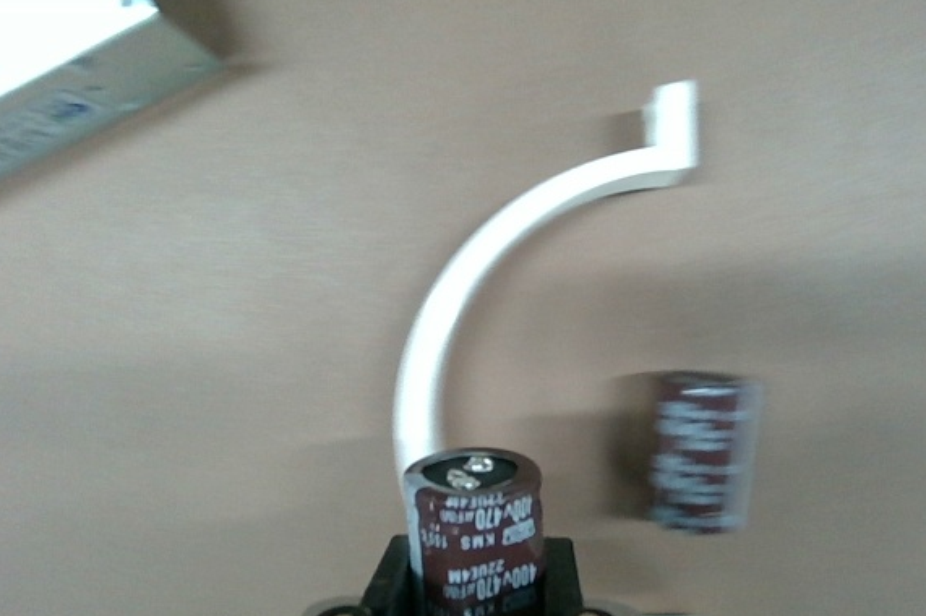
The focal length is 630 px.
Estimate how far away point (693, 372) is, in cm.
21.0
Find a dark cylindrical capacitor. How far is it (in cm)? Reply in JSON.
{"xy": [472, 500], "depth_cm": 12.5}
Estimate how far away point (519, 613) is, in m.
0.131
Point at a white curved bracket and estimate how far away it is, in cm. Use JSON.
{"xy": [660, 164], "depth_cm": 17.8}
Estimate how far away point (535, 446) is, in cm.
21.4
